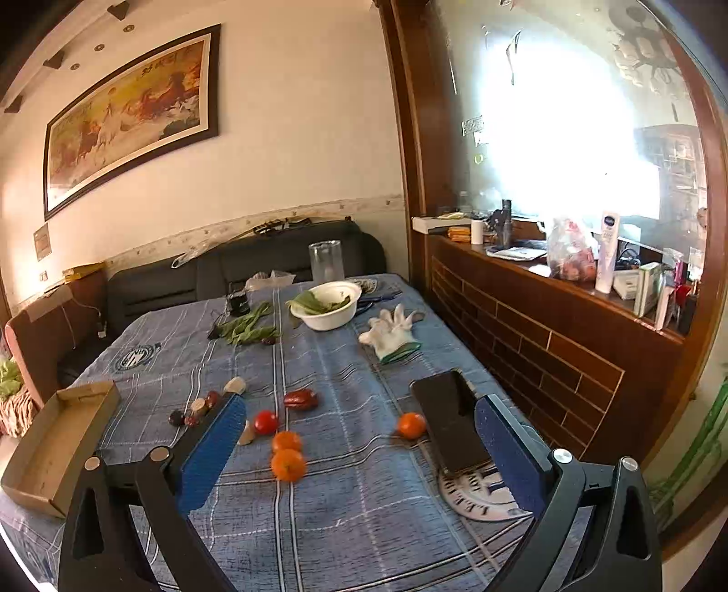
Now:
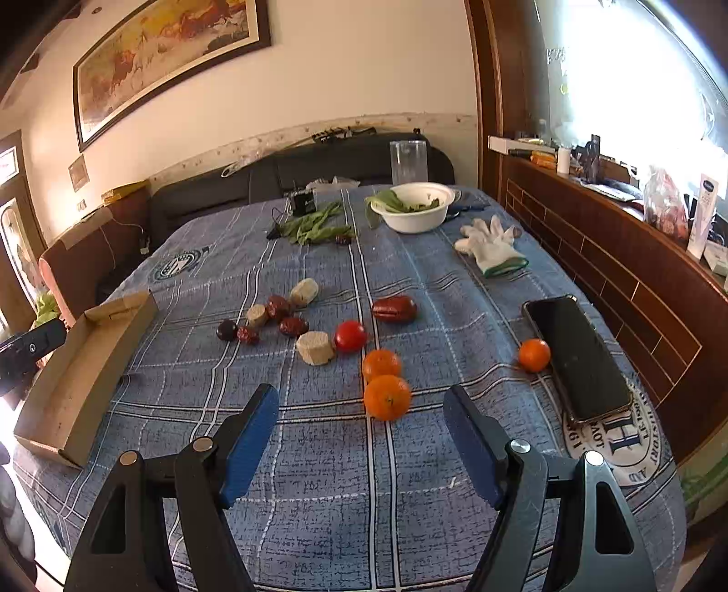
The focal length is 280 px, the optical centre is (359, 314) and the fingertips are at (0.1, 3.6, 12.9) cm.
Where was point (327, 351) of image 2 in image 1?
[249, 434]
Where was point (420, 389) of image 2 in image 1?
[316, 459]
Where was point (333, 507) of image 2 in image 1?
[250, 538]
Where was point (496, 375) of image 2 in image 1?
[374, 444]
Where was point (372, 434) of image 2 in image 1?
[280, 491]
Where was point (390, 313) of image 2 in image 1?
[296, 403]
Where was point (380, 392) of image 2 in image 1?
[282, 461]
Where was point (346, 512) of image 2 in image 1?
[259, 541]
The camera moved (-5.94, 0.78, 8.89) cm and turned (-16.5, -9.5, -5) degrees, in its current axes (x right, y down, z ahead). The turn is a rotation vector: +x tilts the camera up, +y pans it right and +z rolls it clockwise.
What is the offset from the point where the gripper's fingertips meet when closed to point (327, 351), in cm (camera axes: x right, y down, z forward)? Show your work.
In image 1: (249, 434)
Lens distortion: too large to triangulate
Depth by eye ≈ 25.9 cm
Right of the camera = (x − centre x) × depth ÷ focal length = (327 − 359) × 25.9 ÷ 280 = -3.0 cm
Down from the camera = (y − centre y) × depth ÷ focal length = (351 − 314) × 25.9 ÷ 280 = 3.4 cm
From the fingertips = (right, down, depth) − fingertips = (-3.0, 3.4, 25.9) − (0.1, 3.6, 12.9) = (-3.1, -0.2, 13.0) cm
If I closed now, would that point be between the fingertips? no
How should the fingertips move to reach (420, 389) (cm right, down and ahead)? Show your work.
In image 1: (316, 459)
Lens distortion: too large to triangulate
Depth by eye ≈ 22.9 cm
Right of the camera ≈ 5.2 cm
Down from the camera ≈ 6.4 cm
From the fingertips = (right, down, depth) − fingertips = (5.2, 6.4, 22.9) − (0.1, 3.6, 12.9) = (5.1, 2.8, 10.0) cm
If I closed now, would that point be between the fingertips? no
